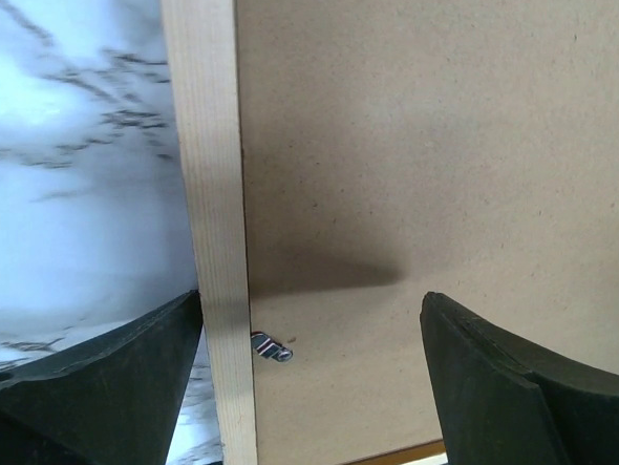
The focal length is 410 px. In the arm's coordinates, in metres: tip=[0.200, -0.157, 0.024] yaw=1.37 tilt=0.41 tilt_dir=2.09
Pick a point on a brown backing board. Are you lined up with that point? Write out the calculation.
Brown backing board: pixel (457, 146)
Where the gripper would land: (307, 289)
Gap right in the image: about 0.055 m
Gap up in the image: about 0.050 m
Image right, in the arm's axes = (cos(yaw), sin(yaw)) = (cos(1.37), sin(1.37)) = (0.199, 0.980)
Image up, in the arm's axes = (-sin(yaw), cos(yaw)) = (-0.980, 0.199)
Move = gap right * image right + gap up * image up = 0.055 * (0.199, 0.980) + 0.050 * (-0.980, 0.199) = (-0.038, 0.064) m
Target = tip + move = (0.200, -0.157) + (-0.038, 0.064) = (0.162, -0.093) m
Distance to move = sqrt((-0.038)^2 + 0.064^2) = 0.074 m
Lined up (within 0.02 m)? 0.074 >= 0.02, so no
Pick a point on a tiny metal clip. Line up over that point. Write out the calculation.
Tiny metal clip: pixel (263, 345)
Where the gripper would land: (307, 289)
Gap right in the image: about -0.020 m
Gap up in the image: about -0.024 m
Image right, in the arm's axes = (cos(yaw), sin(yaw)) = (cos(1.37), sin(1.37)) = (0.199, 0.980)
Image up, in the arm's axes = (-sin(yaw), cos(yaw)) = (-0.980, 0.199)
Move = gap right * image right + gap up * image up = -0.020 * (0.199, 0.980) + (-0.024) * (-0.980, 0.199) = (0.020, -0.024) m
Target = tip + move = (0.200, -0.157) + (0.020, -0.024) = (0.220, -0.181) m
Distance to move = sqrt(0.020^2 + (-0.024)^2) = 0.031 m
Lined up already (within 0.02 m)? 0.031 >= 0.02, so no
